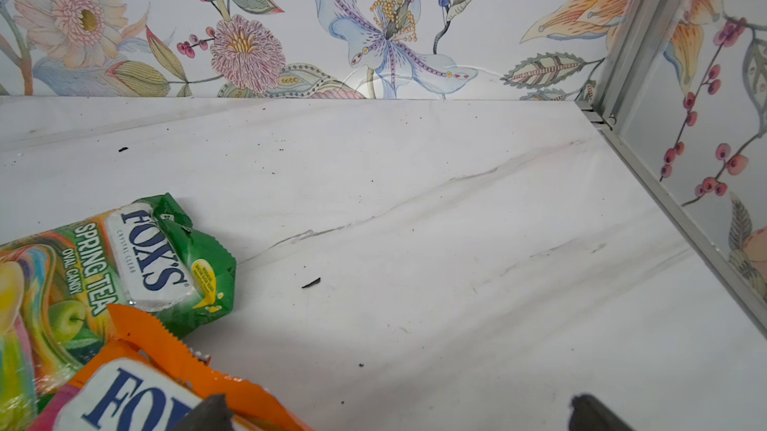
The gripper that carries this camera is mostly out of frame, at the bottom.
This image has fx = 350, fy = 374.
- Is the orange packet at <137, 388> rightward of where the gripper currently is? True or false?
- False
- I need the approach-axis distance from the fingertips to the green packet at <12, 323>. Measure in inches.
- 3 in
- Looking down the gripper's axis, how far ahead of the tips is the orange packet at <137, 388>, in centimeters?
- 3 cm
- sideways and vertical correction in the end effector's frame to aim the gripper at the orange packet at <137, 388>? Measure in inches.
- 4 in left; 1 in down
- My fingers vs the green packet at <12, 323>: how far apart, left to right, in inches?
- 8 in left
